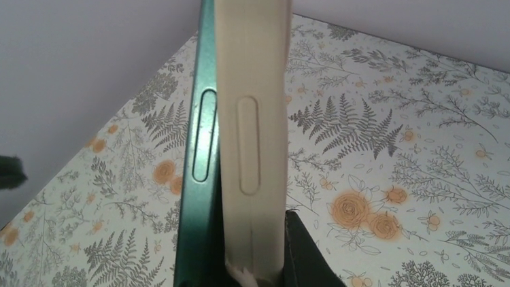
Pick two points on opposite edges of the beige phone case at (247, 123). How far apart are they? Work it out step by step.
Physical span ≈ 1.1 cm
Edges: (219, 123), (286, 123)
Apparent span = 286 - 219 = 67 px
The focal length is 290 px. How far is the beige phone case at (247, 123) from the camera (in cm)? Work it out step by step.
Depth = focal length × physical span / apparent span = 290 × 1.1 / 67 = 4.8 cm
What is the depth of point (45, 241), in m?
0.47
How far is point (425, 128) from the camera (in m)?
0.37
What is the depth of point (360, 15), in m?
0.47
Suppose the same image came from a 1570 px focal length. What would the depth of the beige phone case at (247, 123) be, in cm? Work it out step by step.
Depth = focal length × physical span / apparent span = 1570 × 1.1 / 67 = 25.8 cm
